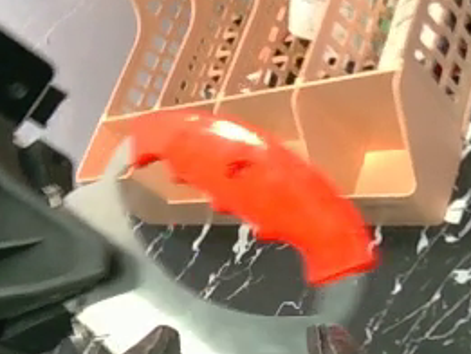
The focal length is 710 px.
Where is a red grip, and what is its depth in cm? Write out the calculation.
Pixel: (251, 177)
Endpoints: (237, 217), (285, 145)
Size in pixels = √((285 − 237)² + (217 − 145)²) = 87 px
Physical size ≈ 2.7 cm
Distance from the camera = focal length × physical size / size in pixels = 710 × 2.7 / 87 = 22.0 cm
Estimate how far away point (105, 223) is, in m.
0.260
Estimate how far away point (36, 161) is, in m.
0.318
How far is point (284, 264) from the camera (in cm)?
54.6
